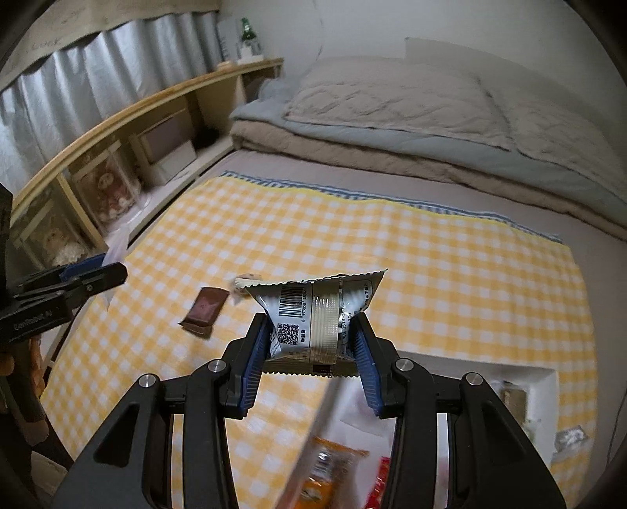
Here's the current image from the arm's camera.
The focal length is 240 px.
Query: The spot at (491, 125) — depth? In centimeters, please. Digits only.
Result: 50.3
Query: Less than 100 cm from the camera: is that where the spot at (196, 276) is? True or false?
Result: true
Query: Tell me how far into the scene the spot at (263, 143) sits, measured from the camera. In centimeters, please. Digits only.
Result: 74.2
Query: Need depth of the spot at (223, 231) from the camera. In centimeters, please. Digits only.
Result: 49.4
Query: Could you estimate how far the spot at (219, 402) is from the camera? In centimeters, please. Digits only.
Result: 6.2
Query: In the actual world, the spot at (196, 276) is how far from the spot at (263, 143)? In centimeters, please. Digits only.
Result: 53.4
